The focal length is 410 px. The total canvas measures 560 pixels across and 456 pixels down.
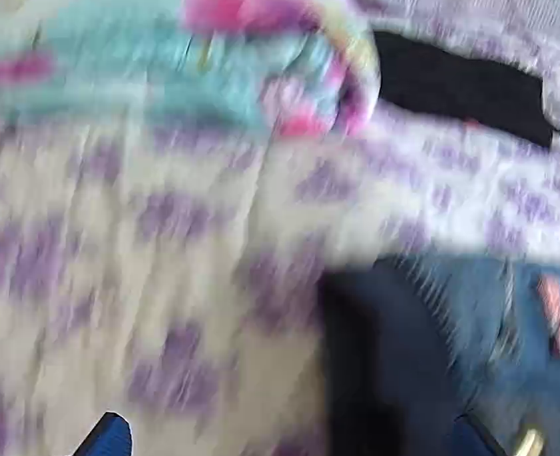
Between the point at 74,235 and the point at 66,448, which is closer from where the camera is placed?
the point at 66,448

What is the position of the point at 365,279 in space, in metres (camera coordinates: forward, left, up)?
(0.194, -0.041, -0.024)

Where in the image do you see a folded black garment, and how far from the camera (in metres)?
(466, 83), 0.449 metres

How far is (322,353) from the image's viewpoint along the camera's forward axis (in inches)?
7.30

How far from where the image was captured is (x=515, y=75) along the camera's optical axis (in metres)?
0.48

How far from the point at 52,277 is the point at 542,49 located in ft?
2.41

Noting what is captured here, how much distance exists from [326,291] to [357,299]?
0.02m

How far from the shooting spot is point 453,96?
43.2 centimetres

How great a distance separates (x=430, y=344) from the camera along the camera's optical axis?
0.17 meters

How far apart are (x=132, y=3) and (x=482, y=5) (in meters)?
0.58

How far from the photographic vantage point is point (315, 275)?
0.22 metres

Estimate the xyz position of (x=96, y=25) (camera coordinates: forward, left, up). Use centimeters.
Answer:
(27.2, 14.0, 16.5)

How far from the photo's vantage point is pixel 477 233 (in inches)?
11.15

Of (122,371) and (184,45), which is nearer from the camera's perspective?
(122,371)

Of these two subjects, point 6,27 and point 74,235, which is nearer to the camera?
point 74,235

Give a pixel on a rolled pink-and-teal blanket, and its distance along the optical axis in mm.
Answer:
(173,49), 284 mm

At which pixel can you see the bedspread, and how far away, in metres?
(26, 303), 0.178 metres

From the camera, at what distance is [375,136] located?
0.33 meters

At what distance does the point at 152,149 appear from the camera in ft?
0.89

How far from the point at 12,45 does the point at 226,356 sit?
1.024ft
